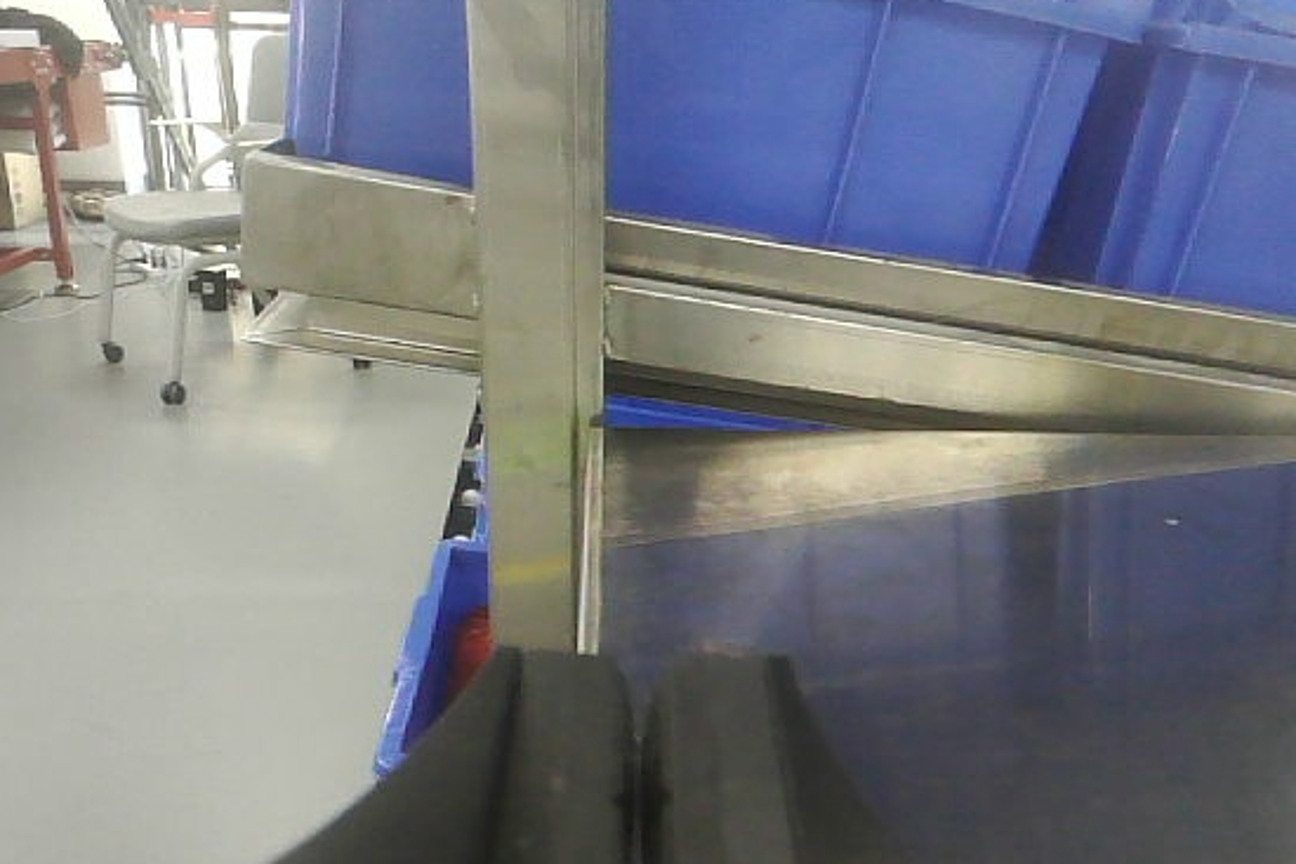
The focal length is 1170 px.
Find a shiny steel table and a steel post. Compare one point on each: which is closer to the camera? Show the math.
Shiny steel table: at (1016, 723), depth ≈ 36.0 cm
Steel post: at (538, 300), depth ≈ 58.6 cm
Comparison: 36.0 < 58.6
Answer: shiny steel table
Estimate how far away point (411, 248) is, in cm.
62.1
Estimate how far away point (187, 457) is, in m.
2.417
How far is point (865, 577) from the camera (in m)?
0.460
